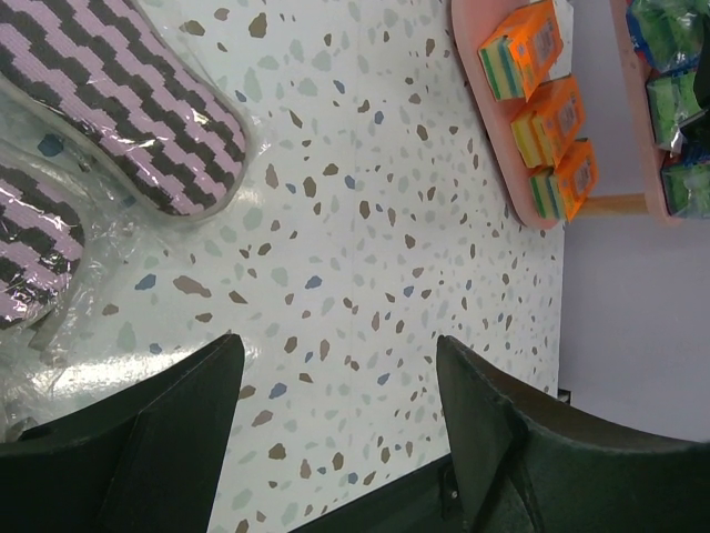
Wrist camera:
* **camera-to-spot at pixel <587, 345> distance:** 78.8 cm
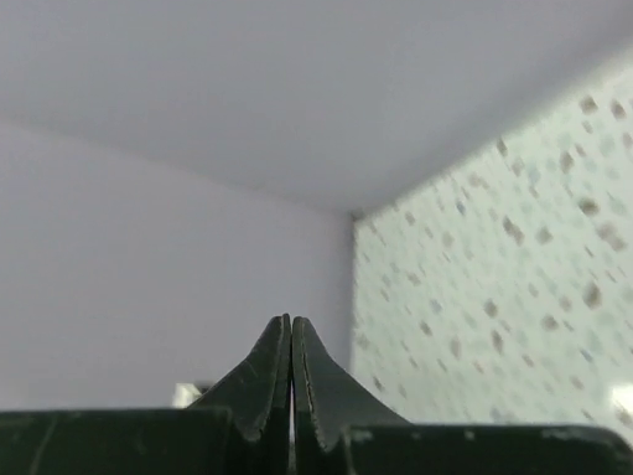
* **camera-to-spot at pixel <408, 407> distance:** 74.8 cm
